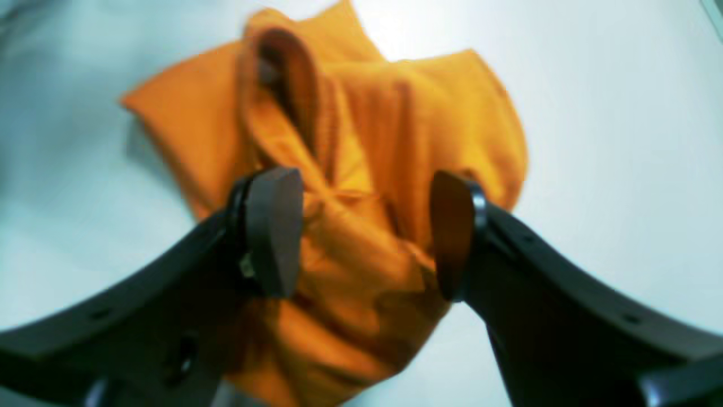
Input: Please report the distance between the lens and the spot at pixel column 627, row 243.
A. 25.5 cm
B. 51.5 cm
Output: A.
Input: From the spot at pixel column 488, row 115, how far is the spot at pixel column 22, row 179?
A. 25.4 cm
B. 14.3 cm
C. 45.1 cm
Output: A.
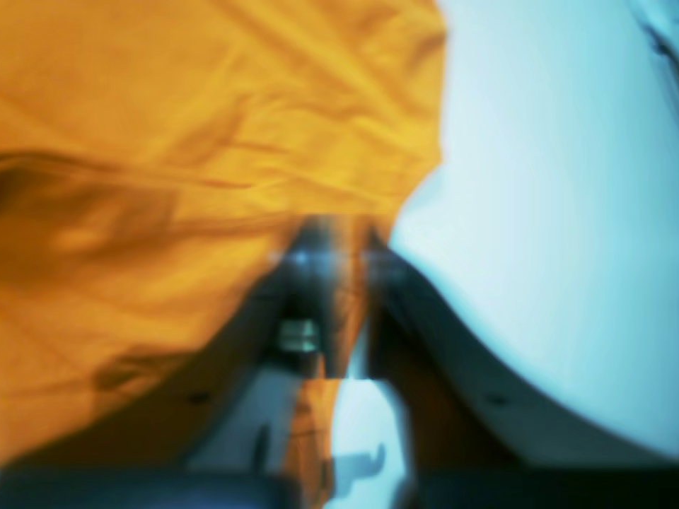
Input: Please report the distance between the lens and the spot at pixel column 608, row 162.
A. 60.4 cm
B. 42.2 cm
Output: B.
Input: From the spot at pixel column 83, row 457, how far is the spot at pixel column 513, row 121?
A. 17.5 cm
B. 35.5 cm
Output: B.
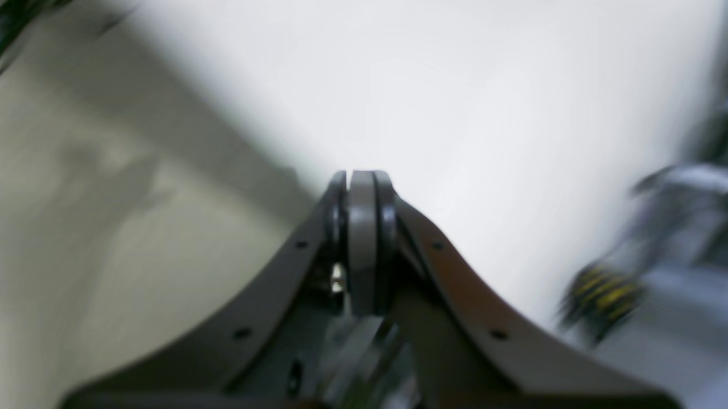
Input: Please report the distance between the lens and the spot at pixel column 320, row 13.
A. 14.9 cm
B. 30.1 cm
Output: A.
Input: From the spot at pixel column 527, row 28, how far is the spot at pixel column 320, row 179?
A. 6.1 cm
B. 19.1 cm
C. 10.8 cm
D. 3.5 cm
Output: B.
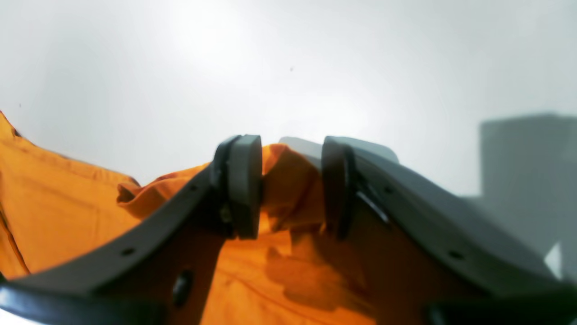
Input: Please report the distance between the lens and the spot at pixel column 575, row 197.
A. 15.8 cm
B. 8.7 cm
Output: B.
